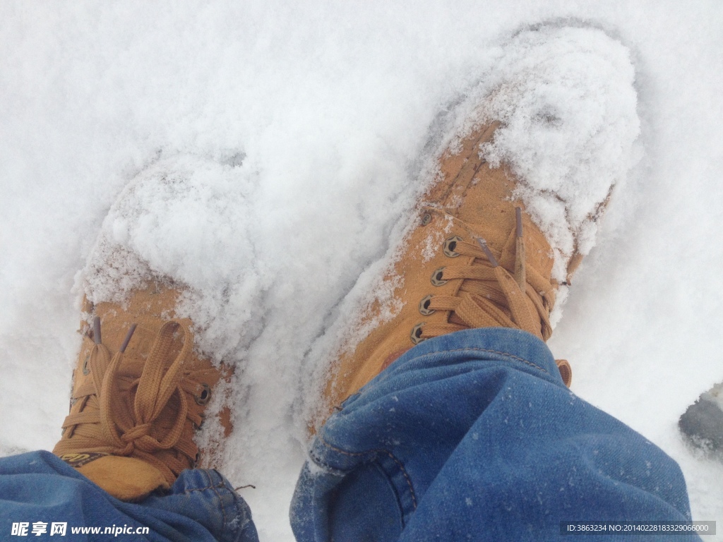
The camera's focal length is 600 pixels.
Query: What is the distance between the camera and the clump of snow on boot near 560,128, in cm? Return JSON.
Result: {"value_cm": 33.4}
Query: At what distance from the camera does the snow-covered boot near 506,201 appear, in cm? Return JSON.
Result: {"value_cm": 34.2}
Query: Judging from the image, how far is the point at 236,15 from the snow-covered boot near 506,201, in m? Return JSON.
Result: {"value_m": 0.192}
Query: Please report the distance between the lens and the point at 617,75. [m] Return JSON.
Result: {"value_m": 0.345}
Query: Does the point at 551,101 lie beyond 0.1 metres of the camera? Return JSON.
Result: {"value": true}
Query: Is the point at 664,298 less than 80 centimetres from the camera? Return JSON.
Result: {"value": true}
